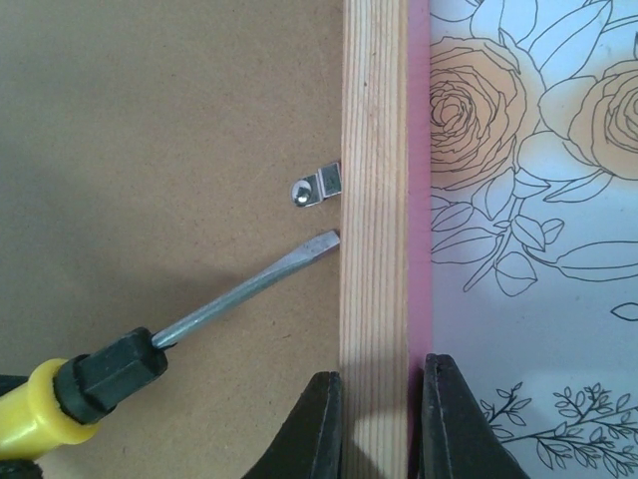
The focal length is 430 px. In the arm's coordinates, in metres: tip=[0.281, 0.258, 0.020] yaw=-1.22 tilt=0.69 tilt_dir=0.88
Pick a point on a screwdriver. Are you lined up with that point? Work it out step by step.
Screwdriver: pixel (45, 416)
Going straight down, the gripper lands at: (362, 395)
Error right in the image: about -0.055 m
Error up in the image: about -0.001 m
Image right, in the arm's axes = (cos(yaw), sin(yaw)) = (cos(-1.22), sin(-1.22)) = (0.344, -0.939)
Image up, in the arm's axes = (-sin(yaw), cos(yaw)) = (0.939, 0.344)
Move = error right * image right + error up * image up = -0.055 * (0.344, -0.939) + (-0.001) * (0.939, 0.344) = (-0.020, 0.051) m
Target = tip + move = (0.281, 0.258) + (-0.020, 0.051) = (0.261, 0.309) m
Length of the move = sqrt((-0.020)^2 + 0.051^2) = 0.055 m
Lined up (within 0.02 m)? 0.055 >= 0.02, so no
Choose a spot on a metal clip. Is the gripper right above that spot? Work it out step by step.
Metal clip: pixel (318, 187)
Going straight down, the gripper lands at: (362, 395)
Error right in the image: about -0.010 m
Error up in the image: about 0.048 m
Image right, in the arm's axes = (cos(yaw), sin(yaw)) = (cos(-1.22), sin(-1.22)) = (0.344, -0.939)
Image up, in the arm's axes = (-sin(yaw), cos(yaw)) = (0.939, 0.344)
Move = error right * image right + error up * image up = -0.010 * (0.344, -0.939) + 0.048 * (0.939, 0.344) = (0.042, 0.026) m
Target = tip + move = (0.281, 0.258) + (0.042, 0.026) = (0.323, 0.284) m
Length of the move = sqrt(0.042^2 + 0.026^2) = 0.049 m
Lined up (within 0.02 m)? 0.049 >= 0.02, so no
